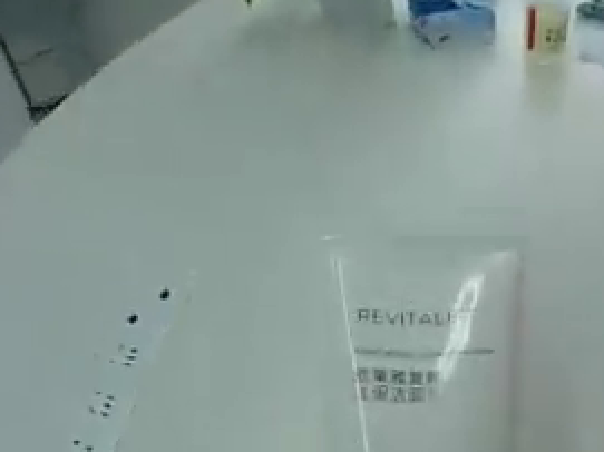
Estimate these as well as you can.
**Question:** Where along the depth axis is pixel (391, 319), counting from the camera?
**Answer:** ~11.6 cm.

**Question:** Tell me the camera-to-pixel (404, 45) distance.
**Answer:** ~64.5 cm.

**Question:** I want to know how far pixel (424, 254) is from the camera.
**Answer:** ~12.4 cm.

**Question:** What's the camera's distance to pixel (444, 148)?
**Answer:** ~43.2 cm.

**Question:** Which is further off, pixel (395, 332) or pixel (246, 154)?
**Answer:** Pixel (246, 154).

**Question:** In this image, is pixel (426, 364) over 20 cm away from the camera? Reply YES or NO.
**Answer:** NO.

